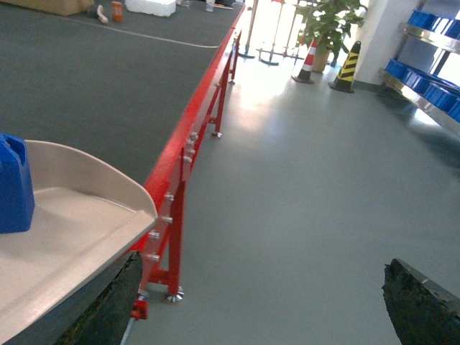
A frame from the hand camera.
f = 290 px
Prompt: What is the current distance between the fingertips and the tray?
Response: Close to 28.0 centimetres.

